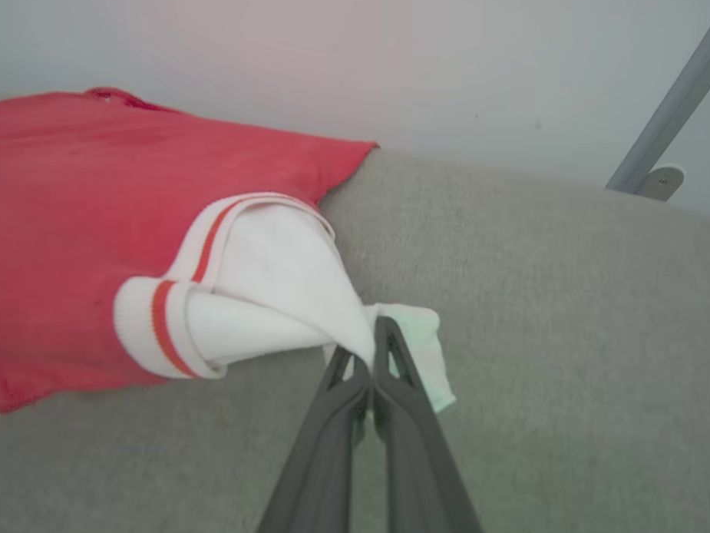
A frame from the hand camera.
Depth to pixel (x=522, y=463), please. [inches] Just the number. 7.2
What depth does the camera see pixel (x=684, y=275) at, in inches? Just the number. 10.2
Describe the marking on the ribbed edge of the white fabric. a single orange-red stripe
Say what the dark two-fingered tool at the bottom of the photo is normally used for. gripping and picking things up
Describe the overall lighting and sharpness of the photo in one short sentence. The photo is softly lit and slightly hazy, with some blur.
